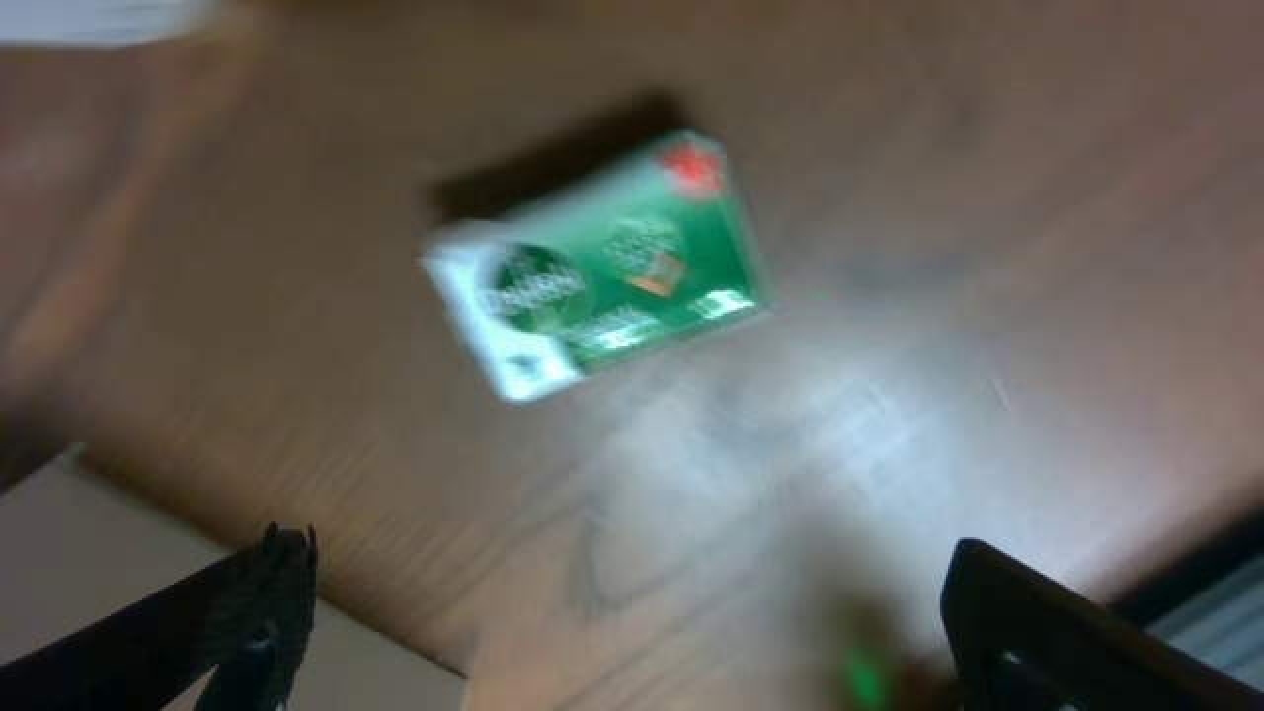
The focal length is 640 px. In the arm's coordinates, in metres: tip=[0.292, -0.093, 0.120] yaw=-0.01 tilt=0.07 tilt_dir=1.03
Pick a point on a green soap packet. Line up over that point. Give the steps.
Green soap packet: at (607, 273)
Where the gripper would land: (616, 343)
Gap right in the image ≈ -0.003 m
Gap up in the image ≈ 0.021 m
Image right, in the arm's axes = (cos(yaw), sin(yaw)) = (cos(-0.01), sin(-0.01)) = (1.000, -0.010)
Image up, in the arm's axes = (-sin(yaw), cos(yaw)) = (0.010, 1.000)
Move = gap right * image right + gap up * image up = -0.003 * (1.000, -0.010) + 0.021 * (0.010, 1.000) = (-0.003, 0.021) m
New position = tip + move = (0.292, -0.093) + (-0.003, 0.021) = (0.289, -0.072) m
Distance to move = sqrt((-0.003)^2 + 0.021^2) = 0.021 m
Lined up before the move (within 0.02 m)? 0.021 >= 0.02, so no
